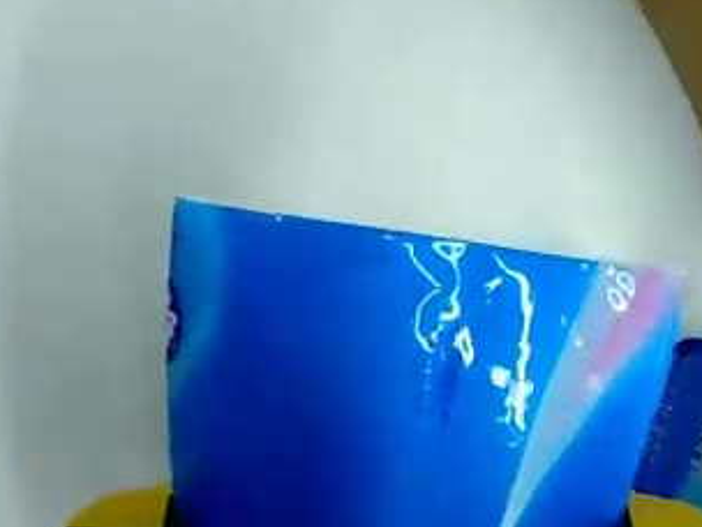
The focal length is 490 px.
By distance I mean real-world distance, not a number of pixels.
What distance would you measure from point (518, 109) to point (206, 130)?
9.0 centimetres

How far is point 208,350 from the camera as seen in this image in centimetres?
7.4

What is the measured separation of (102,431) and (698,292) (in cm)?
20.3

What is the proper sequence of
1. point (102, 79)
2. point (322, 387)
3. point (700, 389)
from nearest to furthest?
1. point (322, 387)
2. point (700, 389)
3. point (102, 79)

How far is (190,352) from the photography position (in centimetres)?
7.5

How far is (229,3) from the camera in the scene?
12.9cm

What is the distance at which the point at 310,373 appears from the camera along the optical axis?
71 mm

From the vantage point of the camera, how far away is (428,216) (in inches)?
5.23

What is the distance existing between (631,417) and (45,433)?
0.17 m

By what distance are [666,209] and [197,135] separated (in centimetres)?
14.7

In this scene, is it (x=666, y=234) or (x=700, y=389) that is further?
(x=666, y=234)

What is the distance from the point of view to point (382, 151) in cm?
13.2

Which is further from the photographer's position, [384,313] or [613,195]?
[613,195]

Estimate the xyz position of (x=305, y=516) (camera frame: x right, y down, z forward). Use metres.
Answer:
(-0.008, 0.041, 0.071)

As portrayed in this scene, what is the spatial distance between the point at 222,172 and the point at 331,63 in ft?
0.14

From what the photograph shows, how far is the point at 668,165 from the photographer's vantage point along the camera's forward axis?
13.3 centimetres

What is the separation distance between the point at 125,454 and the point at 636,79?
205mm

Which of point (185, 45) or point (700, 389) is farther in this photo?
point (185, 45)

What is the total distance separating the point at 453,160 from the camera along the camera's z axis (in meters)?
0.13

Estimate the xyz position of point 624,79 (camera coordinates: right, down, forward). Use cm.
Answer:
(8.8, -6.1, 13.1)

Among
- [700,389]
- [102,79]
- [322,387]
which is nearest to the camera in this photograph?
[322,387]

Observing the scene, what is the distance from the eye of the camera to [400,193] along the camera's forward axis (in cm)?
13.2

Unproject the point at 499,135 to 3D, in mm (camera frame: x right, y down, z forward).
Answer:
(43, -37, 132)
